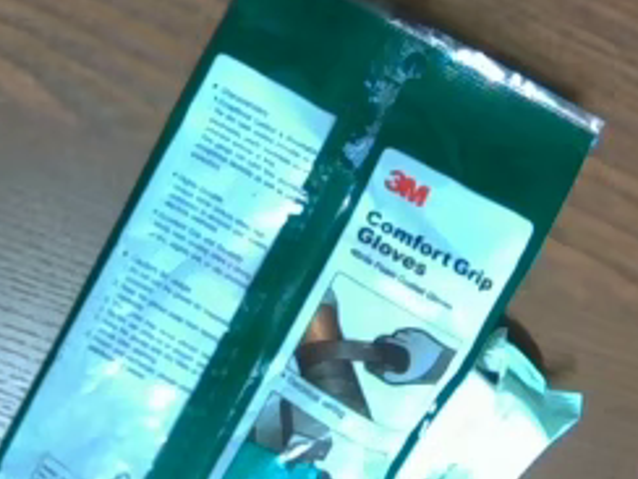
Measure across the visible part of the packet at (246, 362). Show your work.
Real size: about 12.9 cm
Edges: (89, 279), (408, 448)
Size in pixels = sqrt((408 - 89)^2 + (448 - 279)^2) = 361 px
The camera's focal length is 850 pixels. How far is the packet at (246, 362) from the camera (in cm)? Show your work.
Distance = focal length * real size / size in pixels = 850 * 12.9 / 361 = 30.4 cm
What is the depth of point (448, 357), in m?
0.294
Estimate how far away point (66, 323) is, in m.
0.316
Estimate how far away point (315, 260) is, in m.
0.298
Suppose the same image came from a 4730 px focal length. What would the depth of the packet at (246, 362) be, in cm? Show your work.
Distance = focal length * real size / size in pixels = 4730 * 12.9 / 361 = 169.0 cm
